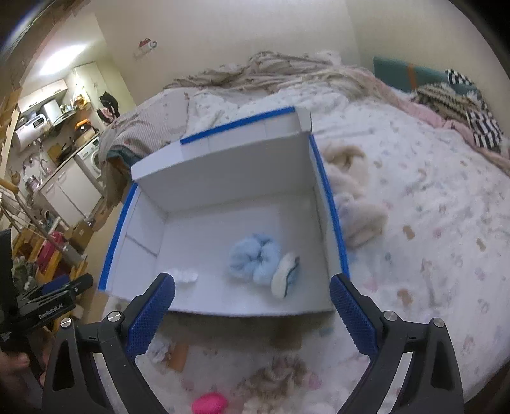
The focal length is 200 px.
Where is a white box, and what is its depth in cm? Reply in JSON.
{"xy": [254, 174], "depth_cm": 32.5}
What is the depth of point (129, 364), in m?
0.040
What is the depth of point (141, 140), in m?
0.556
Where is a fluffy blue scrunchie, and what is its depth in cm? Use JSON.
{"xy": [255, 256], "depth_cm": 27.5}
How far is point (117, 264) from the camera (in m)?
0.265
